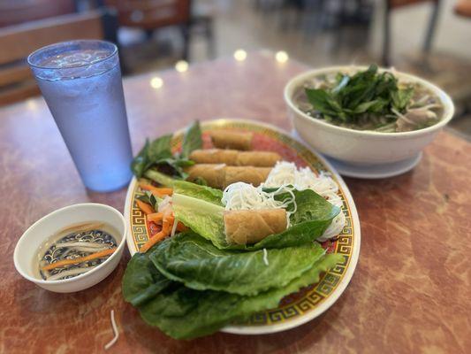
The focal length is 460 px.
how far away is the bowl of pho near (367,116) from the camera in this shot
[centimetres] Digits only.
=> 57.9
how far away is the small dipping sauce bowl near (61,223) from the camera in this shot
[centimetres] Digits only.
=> 49.1
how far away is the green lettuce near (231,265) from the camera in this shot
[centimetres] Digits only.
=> 41.9
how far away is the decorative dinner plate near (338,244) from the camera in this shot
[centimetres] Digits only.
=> 47.1
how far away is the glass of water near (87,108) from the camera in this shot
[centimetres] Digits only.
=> 50.9
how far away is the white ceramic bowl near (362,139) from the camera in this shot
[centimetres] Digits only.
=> 52.6
